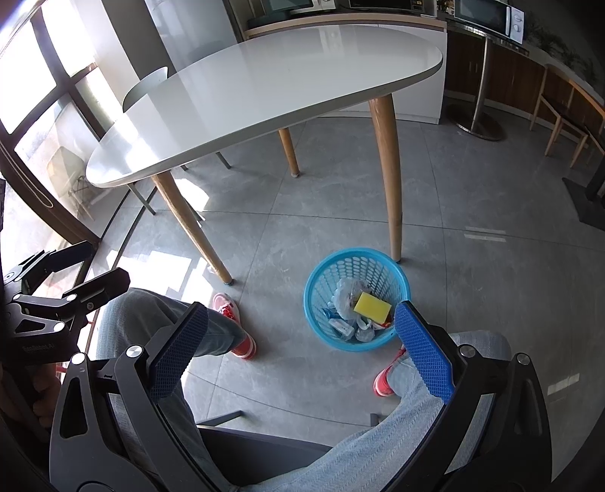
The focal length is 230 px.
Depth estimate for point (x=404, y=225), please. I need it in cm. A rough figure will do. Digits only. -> 91
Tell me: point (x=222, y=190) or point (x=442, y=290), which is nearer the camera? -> point (x=442, y=290)
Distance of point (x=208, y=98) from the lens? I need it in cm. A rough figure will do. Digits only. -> 23
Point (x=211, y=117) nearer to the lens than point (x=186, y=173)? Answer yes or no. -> yes
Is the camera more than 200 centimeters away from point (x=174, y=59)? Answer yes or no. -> no
